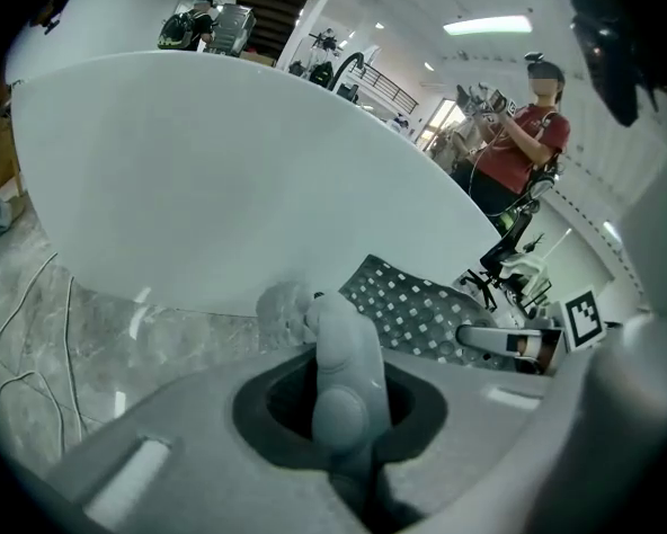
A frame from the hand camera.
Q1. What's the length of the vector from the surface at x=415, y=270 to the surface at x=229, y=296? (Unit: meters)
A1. roughly 0.516 meters

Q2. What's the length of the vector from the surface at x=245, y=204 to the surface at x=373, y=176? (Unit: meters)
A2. roughly 0.194 meters

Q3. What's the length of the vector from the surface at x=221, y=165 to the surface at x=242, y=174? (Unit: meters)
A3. roughly 0.030 meters

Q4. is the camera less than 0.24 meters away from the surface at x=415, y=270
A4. no

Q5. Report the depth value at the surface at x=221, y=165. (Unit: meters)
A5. roughly 0.171 meters

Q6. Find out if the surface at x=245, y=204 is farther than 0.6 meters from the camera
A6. no

